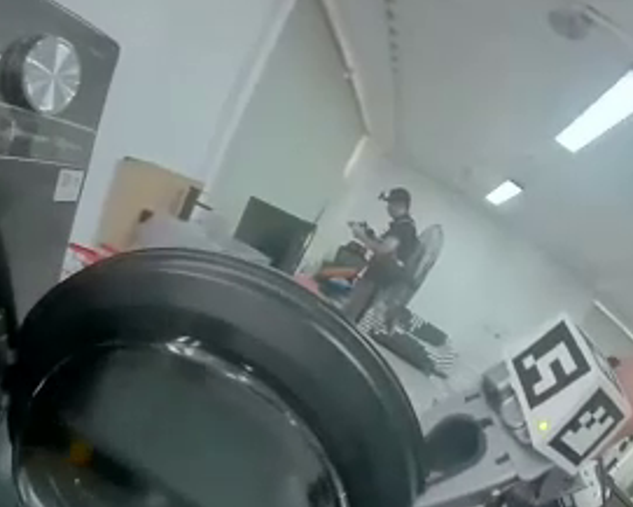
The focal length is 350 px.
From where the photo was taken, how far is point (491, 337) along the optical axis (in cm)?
579.3

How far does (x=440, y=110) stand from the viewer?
4.50m

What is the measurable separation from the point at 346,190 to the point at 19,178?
5829mm

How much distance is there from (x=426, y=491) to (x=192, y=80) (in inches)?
68.79

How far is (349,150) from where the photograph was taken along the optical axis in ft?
17.30

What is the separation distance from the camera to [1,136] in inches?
8.77

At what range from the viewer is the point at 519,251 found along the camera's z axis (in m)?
5.90

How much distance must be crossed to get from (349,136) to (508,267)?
10.628 ft

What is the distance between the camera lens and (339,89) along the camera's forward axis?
3.85m

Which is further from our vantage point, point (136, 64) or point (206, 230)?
point (206, 230)

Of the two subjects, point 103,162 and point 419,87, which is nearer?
point 103,162

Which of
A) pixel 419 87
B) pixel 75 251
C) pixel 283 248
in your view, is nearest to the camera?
pixel 75 251

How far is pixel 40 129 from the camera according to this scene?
263mm

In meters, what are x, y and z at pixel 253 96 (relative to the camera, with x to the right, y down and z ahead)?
(-0.372, -1.062, 2.428)

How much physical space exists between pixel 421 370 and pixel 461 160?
3.19 m

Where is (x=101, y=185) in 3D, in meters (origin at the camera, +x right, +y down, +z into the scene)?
(-0.827, -0.321, 1.294)

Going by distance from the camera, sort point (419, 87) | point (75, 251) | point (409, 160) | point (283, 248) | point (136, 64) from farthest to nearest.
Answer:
point (409, 160) > point (419, 87) > point (283, 248) > point (136, 64) > point (75, 251)

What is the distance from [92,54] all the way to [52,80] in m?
0.07

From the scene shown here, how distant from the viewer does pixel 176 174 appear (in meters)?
1.68

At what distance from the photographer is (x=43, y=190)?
0.29 m

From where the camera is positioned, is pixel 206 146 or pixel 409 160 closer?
pixel 206 146

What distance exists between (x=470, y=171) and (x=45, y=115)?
6146 millimetres

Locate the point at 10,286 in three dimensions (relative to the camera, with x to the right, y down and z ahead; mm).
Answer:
(-317, 13, 289)
